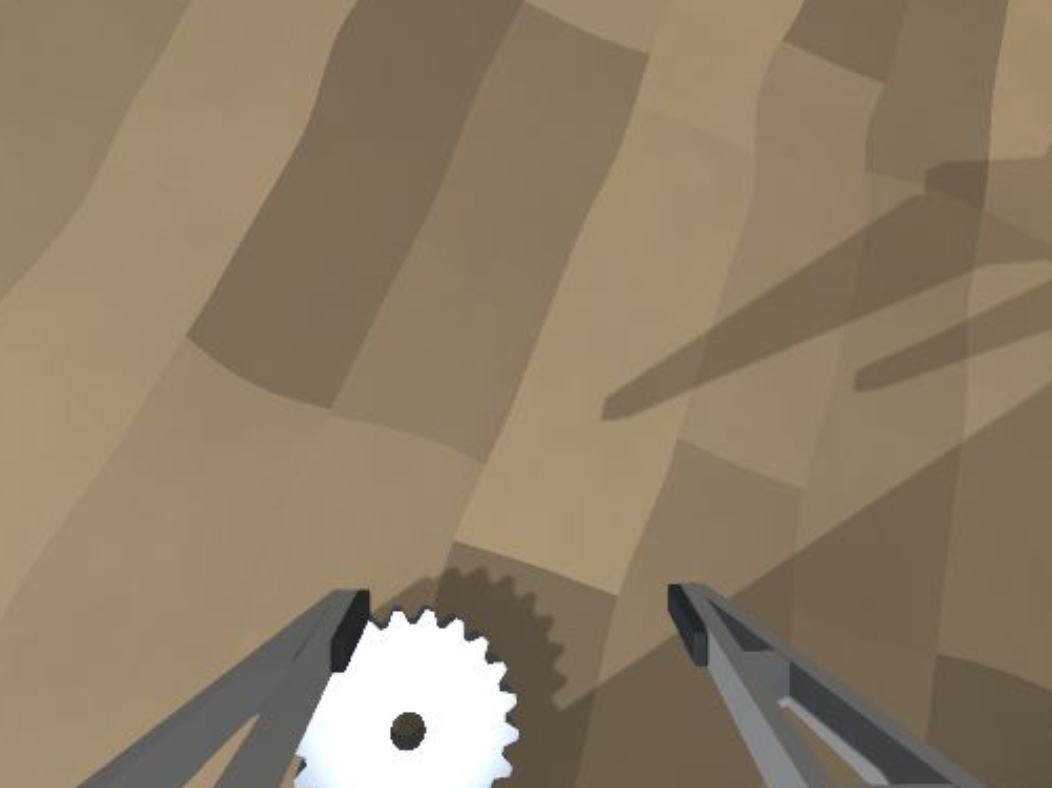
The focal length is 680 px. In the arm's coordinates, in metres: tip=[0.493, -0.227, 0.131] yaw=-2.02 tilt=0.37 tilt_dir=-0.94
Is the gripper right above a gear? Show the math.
Gear: at (427, 759)
Going straight down, the gripper lands at: (477, 576)
Gap right in the image ~ -0.014 m
Gap up in the image ~ -0.040 m
Image right, in the arm's axes = (cos(yaw), sin(yaw)) = (cos(-2.02), sin(-2.02)) = (-0.434, -0.901)
Image up, in the arm's axes = (-sin(yaw), cos(yaw)) = (0.901, -0.434)
Move = gap right * image right + gap up * image up = -0.014 * (-0.434, -0.901) + (-0.040) * (0.901, -0.434) = (-0.030, 0.030) m
Goal = tip + move = (0.493, -0.227) + (-0.030, 0.030) = (0.463, -0.197) m
Distance to move = sqrt((-0.030)**2 + 0.030**2) = 0.042 m
Lined up (within 0.02 m)? 0.042 >= 0.02, so no
